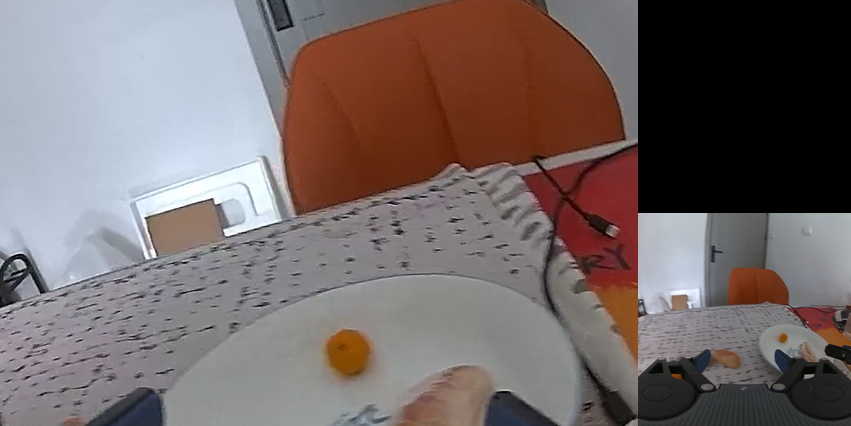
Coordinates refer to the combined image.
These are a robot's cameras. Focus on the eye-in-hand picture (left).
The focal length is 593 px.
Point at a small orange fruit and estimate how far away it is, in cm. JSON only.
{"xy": [348, 352], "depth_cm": 31.3}
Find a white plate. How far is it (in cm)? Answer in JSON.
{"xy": [503, 304], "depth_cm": 28.8}
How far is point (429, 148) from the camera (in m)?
0.815
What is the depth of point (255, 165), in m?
1.811
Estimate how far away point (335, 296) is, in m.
0.345
